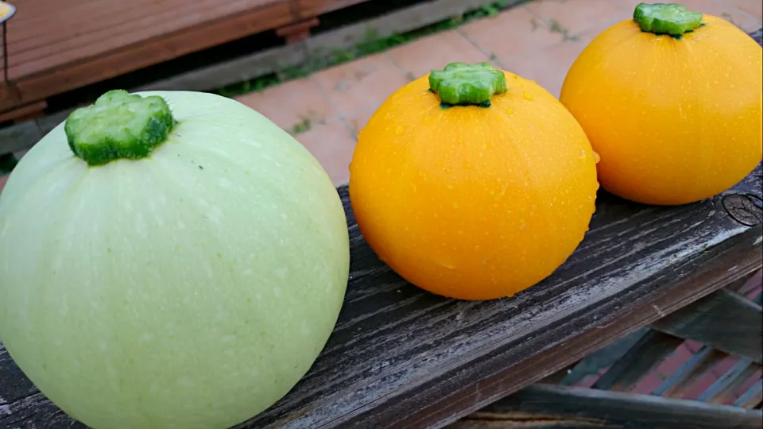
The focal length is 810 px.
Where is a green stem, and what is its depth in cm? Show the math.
Pixel: (118, 127)
Edges: (67, 139), (173, 117)
Size in the image = sqrt((173 - 67)^2 + (139 - 117)^2) = 108 px
Physical size ≈ 4.5 cm
Distance from the camera = focal length * physical size / size in the image = 810 * 4.5 / 108 = 33.8 cm
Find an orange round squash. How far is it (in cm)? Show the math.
Pixel: (474, 182)
Edges: (350, 168), (595, 194)
Size in the image = sqrt((595 - 350)^2 + (194 - 168)^2) = 246 px
Physical size ≈ 11.1 cm
Distance from the camera = focal length * physical size / size in the image = 810 * 11.1 / 246 = 36.5 cm
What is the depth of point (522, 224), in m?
0.360
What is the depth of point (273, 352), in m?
0.342
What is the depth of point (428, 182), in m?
0.357
